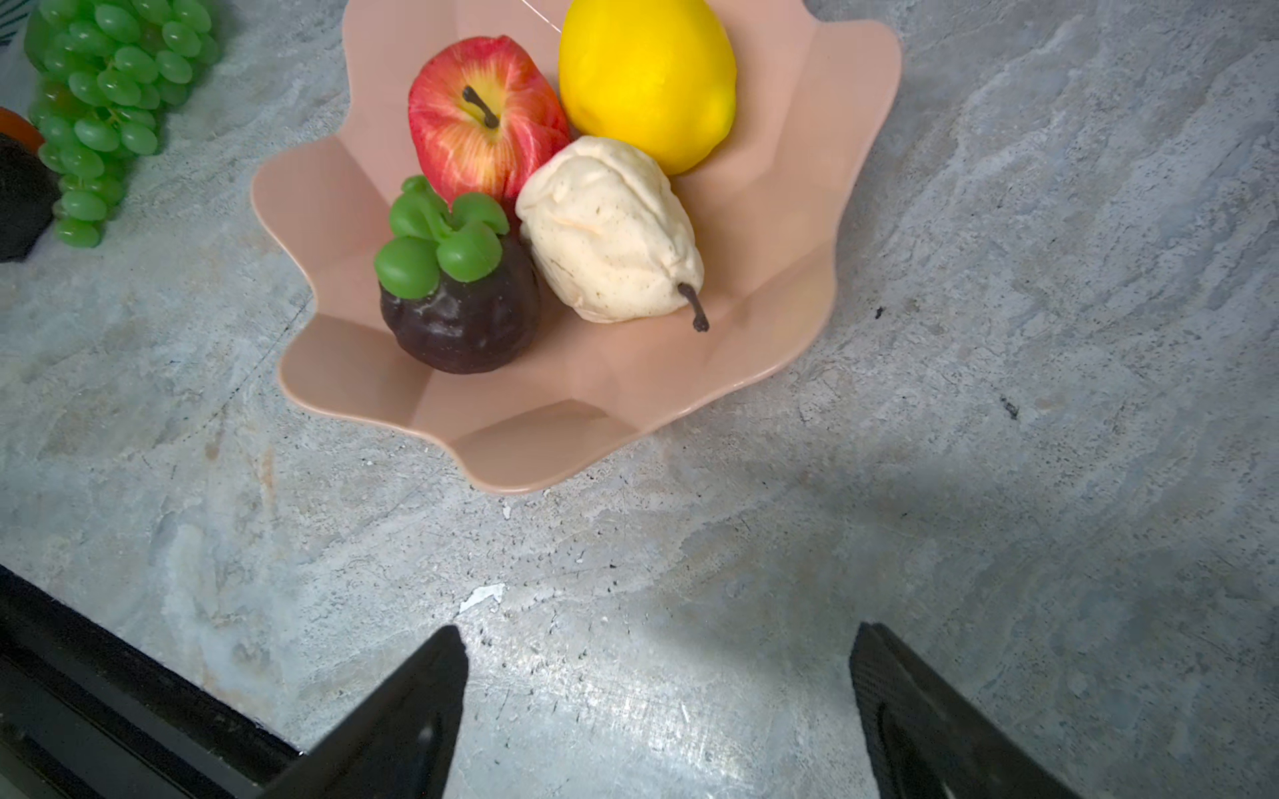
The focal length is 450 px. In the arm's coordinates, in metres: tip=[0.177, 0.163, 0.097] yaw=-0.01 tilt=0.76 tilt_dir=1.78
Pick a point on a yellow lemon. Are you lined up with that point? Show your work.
Yellow lemon: pixel (646, 54)
Going straight down, the gripper lands at: (699, 591)
Gap right in the picture: about -0.007 m
Gap up in the picture: about 0.178 m
Picture right, in the arm's axes = (cos(yaw), sin(yaw)) = (cos(-0.01), sin(-0.01)) = (1.000, -0.010)
Picture up, in the arm's axes = (-sin(yaw), cos(yaw)) = (0.010, 1.000)
Move = gap right * picture right + gap up * picture up = -0.007 * (1.000, -0.010) + 0.178 * (0.010, 1.000) = (-0.005, 0.178) m
Target = tip + move = (0.177, 0.163) + (-0.005, 0.178) = (0.172, 0.341) m
Length of the move = sqrt((-0.005)^2 + 0.178^2) = 0.178 m
Lined up (within 0.02 m)? 0.178 >= 0.02, so no
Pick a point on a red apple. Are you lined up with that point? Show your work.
Red apple: pixel (486, 114)
Going straight down, the gripper lands at: (699, 591)
Gap right in the picture: about -0.069 m
Gap up in the picture: about 0.164 m
Picture right, in the arm's axes = (cos(yaw), sin(yaw)) = (cos(-0.01), sin(-0.01)) = (1.000, -0.010)
Picture up, in the arm's axes = (-sin(yaw), cos(yaw)) = (0.010, 1.000)
Move = gap right * picture right + gap up * picture up = -0.069 * (1.000, -0.010) + 0.164 * (0.010, 1.000) = (-0.067, 0.165) m
Target = tip + move = (0.177, 0.163) + (-0.067, 0.165) = (0.110, 0.328) m
Length of the move = sqrt((-0.067)^2 + 0.165^2) = 0.178 m
Lined up (within 0.02 m)? 0.178 >= 0.02, so no
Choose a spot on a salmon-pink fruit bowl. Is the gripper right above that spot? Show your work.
Salmon-pink fruit bowl: pixel (526, 423)
Going straight down, the gripper lands at: (699, 591)
Gap right in the picture: about -0.057 m
Gap up in the picture: about 0.057 m
Picture right, in the arm's axes = (cos(yaw), sin(yaw)) = (cos(-0.01), sin(-0.01)) = (1.000, -0.010)
Picture up, in the arm's axes = (-sin(yaw), cos(yaw)) = (0.010, 1.000)
Move = gap right * picture right + gap up * picture up = -0.057 * (1.000, -0.010) + 0.057 * (0.010, 1.000) = (-0.056, 0.058) m
Target = tip + move = (0.177, 0.163) + (-0.056, 0.058) = (0.121, 0.221) m
Length of the move = sqrt((-0.056)^2 + 0.058^2) = 0.081 m
Lined up (within 0.02 m)? 0.081 >= 0.02, so no
